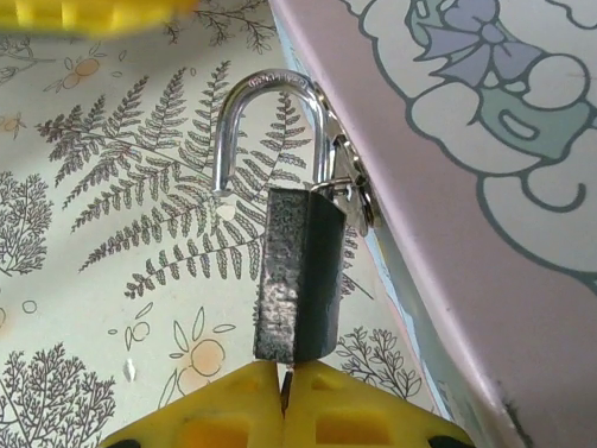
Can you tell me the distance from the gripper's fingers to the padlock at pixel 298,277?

about 2.5 cm

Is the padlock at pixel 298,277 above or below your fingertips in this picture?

above

